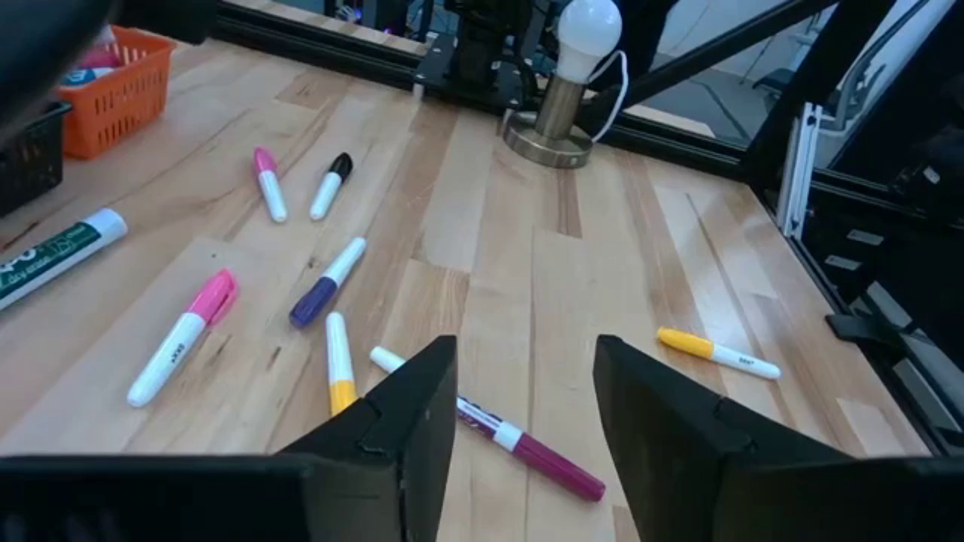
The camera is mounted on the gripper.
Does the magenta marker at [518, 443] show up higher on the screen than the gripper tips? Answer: no
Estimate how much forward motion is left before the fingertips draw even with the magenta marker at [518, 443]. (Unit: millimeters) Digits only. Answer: 99
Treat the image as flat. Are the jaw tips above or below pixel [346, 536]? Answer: above
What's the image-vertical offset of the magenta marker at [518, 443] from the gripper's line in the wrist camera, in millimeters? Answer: 103 down
